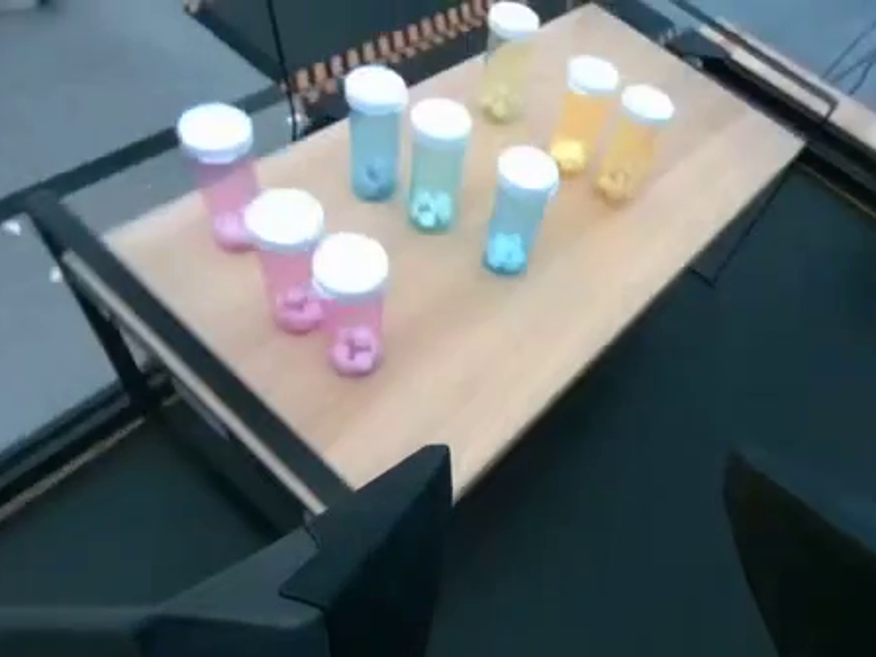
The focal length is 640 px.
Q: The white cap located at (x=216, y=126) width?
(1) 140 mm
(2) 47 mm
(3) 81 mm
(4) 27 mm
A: 4
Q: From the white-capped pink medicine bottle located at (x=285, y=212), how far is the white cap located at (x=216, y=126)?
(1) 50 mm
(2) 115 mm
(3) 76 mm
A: 1
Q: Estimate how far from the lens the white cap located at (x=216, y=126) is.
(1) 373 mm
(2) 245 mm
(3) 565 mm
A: 2
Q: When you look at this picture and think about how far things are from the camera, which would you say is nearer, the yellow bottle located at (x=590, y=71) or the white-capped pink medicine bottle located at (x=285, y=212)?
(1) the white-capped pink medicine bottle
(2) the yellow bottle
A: 1
